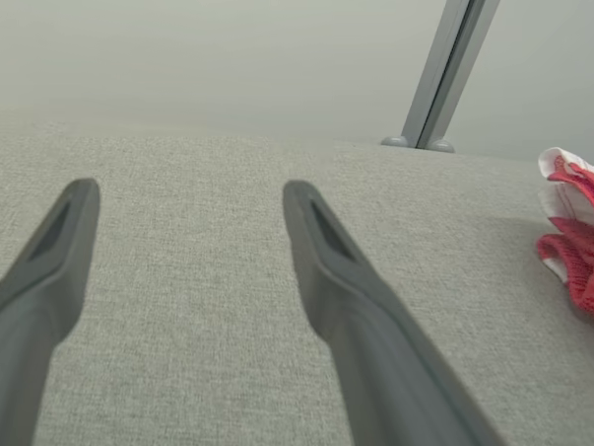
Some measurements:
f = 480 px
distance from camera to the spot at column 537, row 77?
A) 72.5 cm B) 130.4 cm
A)

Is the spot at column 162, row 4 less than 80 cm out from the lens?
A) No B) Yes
B)

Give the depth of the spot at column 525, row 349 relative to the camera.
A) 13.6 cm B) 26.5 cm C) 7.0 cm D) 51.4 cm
B)

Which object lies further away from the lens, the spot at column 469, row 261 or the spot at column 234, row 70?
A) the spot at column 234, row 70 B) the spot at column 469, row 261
A)

